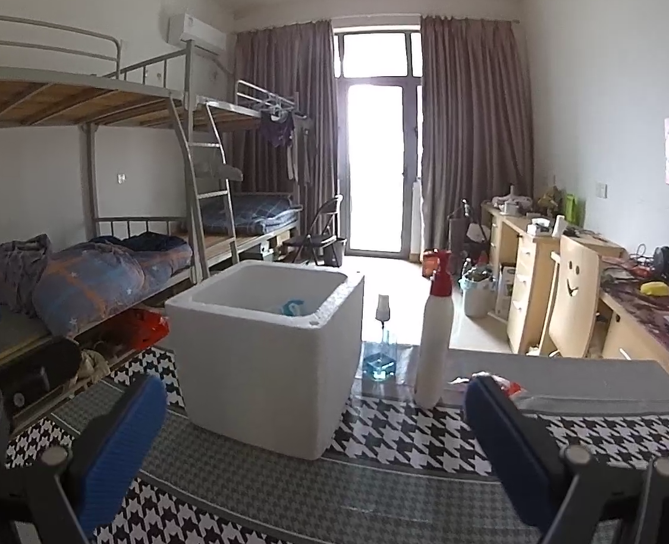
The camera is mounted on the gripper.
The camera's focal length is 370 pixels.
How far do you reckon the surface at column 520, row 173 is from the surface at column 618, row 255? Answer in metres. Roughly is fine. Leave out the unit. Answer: 2.1
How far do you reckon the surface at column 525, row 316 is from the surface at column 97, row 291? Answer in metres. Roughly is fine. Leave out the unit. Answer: 2.1
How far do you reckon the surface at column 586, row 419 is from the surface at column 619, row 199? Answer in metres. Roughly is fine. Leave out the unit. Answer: 1.8
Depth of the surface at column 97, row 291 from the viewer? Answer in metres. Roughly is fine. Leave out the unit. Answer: 1.2
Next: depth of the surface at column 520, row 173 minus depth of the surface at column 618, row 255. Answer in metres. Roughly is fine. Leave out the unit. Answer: 1.9
